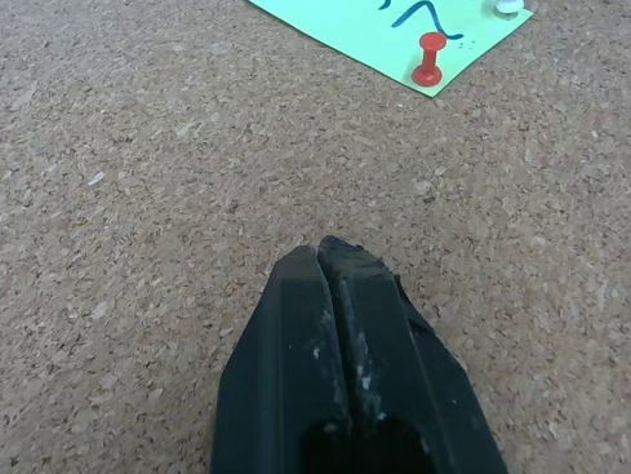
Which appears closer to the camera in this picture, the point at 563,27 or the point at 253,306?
the point at 253,306

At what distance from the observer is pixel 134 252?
109 mm

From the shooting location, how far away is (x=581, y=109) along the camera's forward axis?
136mm

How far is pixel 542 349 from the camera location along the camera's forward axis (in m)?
0.099

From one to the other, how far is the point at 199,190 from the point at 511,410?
3.11 inches

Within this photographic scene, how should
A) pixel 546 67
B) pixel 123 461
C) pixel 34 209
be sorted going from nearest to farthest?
pixel 123 461, pixel 34 209, pixel 546 67

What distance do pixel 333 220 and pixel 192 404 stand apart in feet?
0.160

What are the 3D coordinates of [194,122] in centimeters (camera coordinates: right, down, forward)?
(-3.2, -3.0, 13.2)

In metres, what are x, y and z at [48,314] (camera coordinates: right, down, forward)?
(-0.055, 0.016, 0.100)

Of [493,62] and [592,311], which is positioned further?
[493,62]

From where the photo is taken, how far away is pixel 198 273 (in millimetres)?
106

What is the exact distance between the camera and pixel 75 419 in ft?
0.292

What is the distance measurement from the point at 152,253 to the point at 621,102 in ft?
0.414

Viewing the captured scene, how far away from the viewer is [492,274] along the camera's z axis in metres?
0.107

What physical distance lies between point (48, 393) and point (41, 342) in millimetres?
11

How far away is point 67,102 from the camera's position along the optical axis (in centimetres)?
13.5

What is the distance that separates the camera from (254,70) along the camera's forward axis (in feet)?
0.473

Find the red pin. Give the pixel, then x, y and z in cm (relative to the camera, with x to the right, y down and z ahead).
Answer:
(427, 57), at (2.9, -4.7, 13.4)
